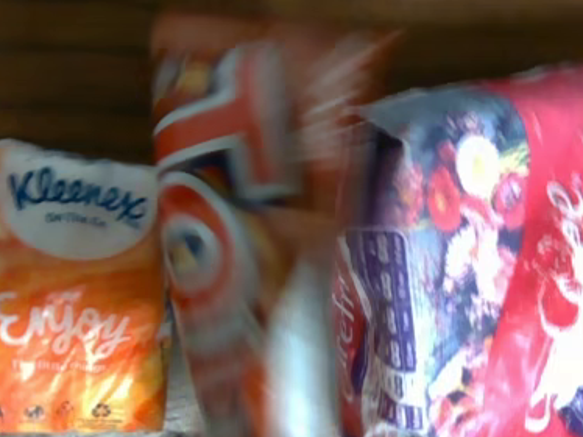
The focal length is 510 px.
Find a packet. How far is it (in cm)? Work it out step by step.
Position in the image: (69, 341)
Opposite edges: (58, 431), (87, 160)
Size in pixels = √((87 - 58)² + (431 - 160)²) = 273 px
Real size ≈ 6.9 cm
Distance from the camera = focal length · real size / size in pixels = 510 · 6.9 / 273 = 12.9 cm
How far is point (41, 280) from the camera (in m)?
0.120
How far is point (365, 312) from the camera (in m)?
0.136
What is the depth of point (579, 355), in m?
0.143
